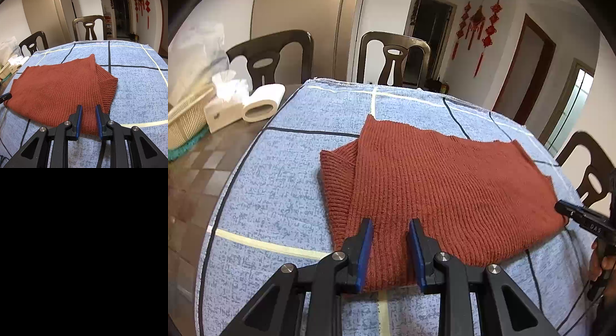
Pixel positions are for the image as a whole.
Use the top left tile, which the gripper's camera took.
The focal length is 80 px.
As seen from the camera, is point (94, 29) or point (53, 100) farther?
point (94, 29)

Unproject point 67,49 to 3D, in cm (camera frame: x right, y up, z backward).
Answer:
(-8.0, 16.6, -35.5)

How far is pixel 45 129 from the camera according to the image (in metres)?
0.065

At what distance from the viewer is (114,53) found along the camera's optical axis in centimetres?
25.4

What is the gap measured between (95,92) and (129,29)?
138.61 inches

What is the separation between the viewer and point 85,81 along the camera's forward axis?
0.168 meters

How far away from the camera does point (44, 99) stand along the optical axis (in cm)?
15.5

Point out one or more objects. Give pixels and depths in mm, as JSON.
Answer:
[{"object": "blue tablecloth", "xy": [141, 91], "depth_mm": 134}]

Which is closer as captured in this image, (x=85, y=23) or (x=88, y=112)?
(x=88, y=112)

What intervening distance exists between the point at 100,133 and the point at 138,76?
6.43 inches

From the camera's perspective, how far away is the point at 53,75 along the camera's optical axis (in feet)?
0.712

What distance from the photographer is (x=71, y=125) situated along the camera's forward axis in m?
0.075

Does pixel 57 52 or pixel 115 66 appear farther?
pixel 57 52

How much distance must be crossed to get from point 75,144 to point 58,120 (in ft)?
0.155

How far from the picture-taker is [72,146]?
0.097 metres

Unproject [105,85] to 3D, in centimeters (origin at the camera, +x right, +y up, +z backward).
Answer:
(4.1, -0.3, -15.2)

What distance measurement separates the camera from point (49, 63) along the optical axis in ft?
1.003

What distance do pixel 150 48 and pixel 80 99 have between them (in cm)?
38.8
